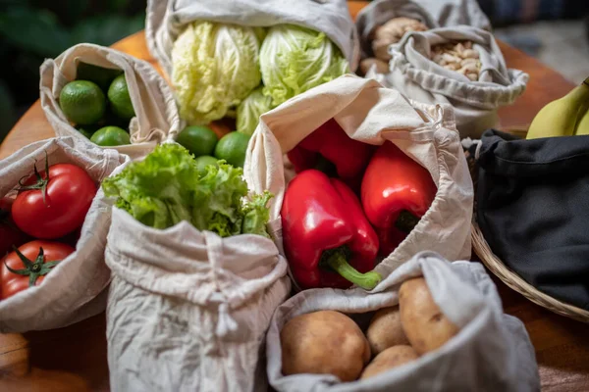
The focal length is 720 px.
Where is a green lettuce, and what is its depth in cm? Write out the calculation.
Position in the image: (188, 194)
Edges: (104, 180), (269, 212)
Apparent size = √((269 - 104)² + (212 - 180)²) = 168 px
Real size ≈ 13.4 cm
Distance from the camera = focal length · real size / apparent size = 720 · 13.4 / 168 = 57.4 cm
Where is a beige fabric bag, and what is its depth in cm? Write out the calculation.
Position in the image: (374, 128)
Edges: (270, 111), (472, 197)
Apparent size = √((472 - 270)² + (197 - 111)²) = 220 px
Real size ≈ 20.3 cm
Distance from the camera = focal length · real size / apparent size = 720 · 20.3 / 220 = 66.4 cm
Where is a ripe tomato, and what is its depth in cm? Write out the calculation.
Position in the image: (54, 201)
Edges: (19, 226), (89, 176)
Apparent size = √((89 - 19)² + (226 - 176)²) = 86 px
Real size ≈ 7.5 cm
Distance from the camera = focal length · real size / apparent size = 720 · 7.5 / 86 = 62.8 cm
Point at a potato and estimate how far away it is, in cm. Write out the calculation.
Position in the image: (324, 345)
Edges: (280, 339), (369, 352)
Apparent size = √((369 - 280)² + (352 - 339)²) = 90 px
Real size ≈ 7.0 cm
Distance from the camera = focal length · real size / apparent size = 720 · 7.0 / 90 = 56.0 cm
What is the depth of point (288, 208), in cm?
67.5
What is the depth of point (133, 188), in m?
0.568
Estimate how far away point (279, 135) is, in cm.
71.0
